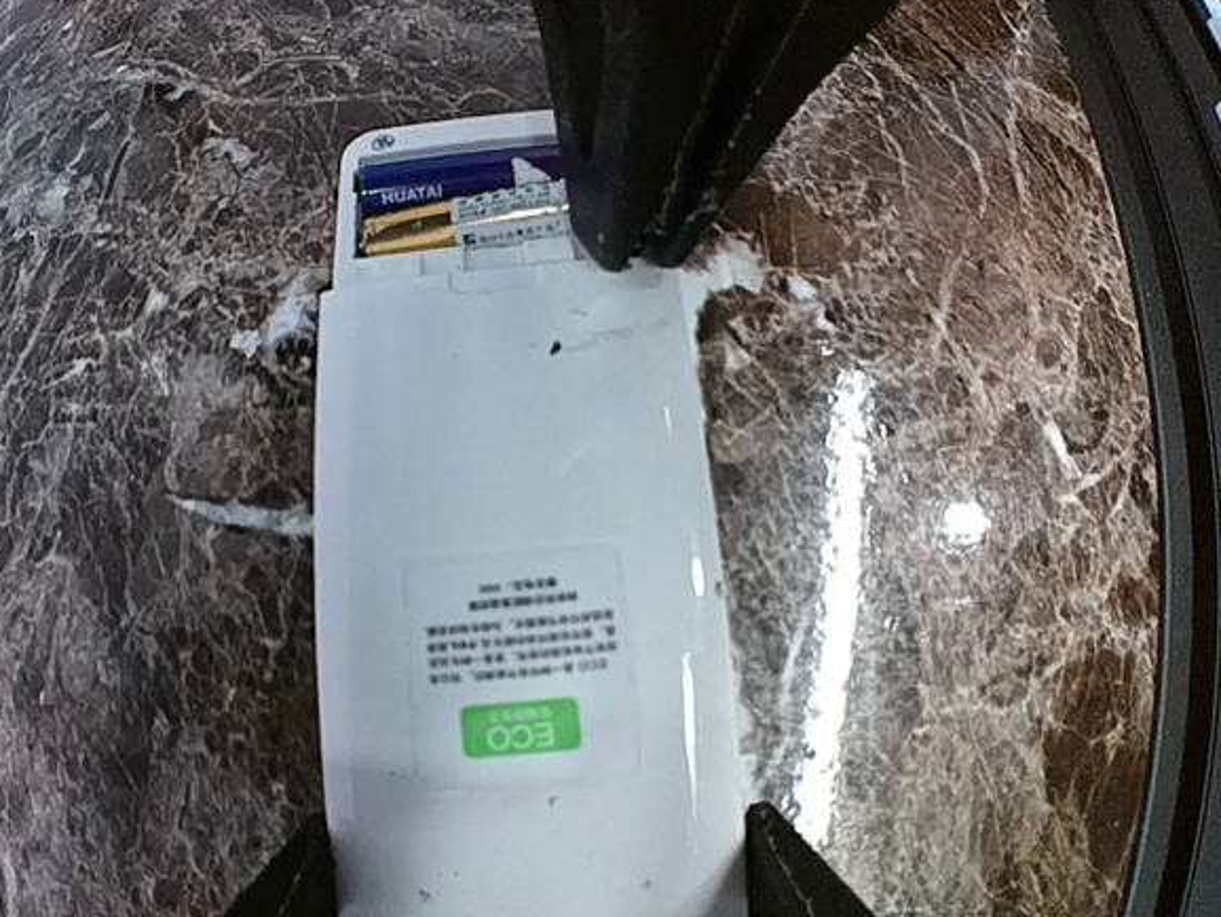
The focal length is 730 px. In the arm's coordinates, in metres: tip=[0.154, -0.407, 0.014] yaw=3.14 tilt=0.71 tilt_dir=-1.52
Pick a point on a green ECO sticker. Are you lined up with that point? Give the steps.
Green ECO sticker: at (537, 725)
Where the gripper would land, going straight down: (544, 847)
Offset right in the picture ≈ 0.000 m
Offset up in the picture ≈ 0.019 m
Picture right, in the arm's axes = (cos(yaw), sin(yaw)) = (cos(3.14), sin(3.14)) = (-1.000, 0.002)
Picture up, in the arm's axes = (-sin(yaw), cos(yaw)) = (-0.002, -1.000)
Move = offset right · picture right + offset up · picture up = 0.000 · (-1.000, 0.002) + 0.019 · (-0.002, -1.000) = (0.000, -0.019) m
New position = tip + move = (0.154, -0.407) + (0.000, -0.019) = (0.154, -0.426) m
Distance to move = √(0.000² + (-0.019)²) = 0.019 m
Lined up (within 0.02 m)? 0.019 < 0.02, so yes
